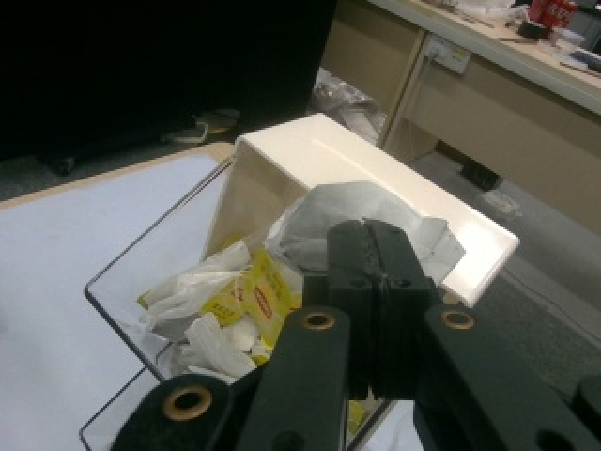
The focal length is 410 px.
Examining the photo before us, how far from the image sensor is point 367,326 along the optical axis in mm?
80

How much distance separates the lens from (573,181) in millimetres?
1297

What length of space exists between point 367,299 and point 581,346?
1622 mm

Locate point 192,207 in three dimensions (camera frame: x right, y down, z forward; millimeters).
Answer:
(-61, -10, 235)

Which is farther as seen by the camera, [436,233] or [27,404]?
[27,404]

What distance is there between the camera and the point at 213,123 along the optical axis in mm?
1780

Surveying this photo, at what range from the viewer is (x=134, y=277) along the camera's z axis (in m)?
0.202

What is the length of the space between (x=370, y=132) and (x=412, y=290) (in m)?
1.989

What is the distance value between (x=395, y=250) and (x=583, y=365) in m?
1.555

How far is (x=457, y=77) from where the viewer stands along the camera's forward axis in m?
1.433

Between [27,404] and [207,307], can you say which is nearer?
[207,307]

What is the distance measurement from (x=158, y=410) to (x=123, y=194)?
0.515 m

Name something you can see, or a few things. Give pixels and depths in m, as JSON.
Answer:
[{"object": "open box", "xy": [139, 277], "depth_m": 0.205}]

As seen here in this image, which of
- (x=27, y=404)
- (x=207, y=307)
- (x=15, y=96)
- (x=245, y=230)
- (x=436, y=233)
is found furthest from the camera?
(x=15, y=96)

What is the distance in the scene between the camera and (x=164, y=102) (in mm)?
1489

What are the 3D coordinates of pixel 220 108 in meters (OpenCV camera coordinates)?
(-0.322, -0.477, 1.679)

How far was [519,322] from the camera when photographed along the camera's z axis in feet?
4.456

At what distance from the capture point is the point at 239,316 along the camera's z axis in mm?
212
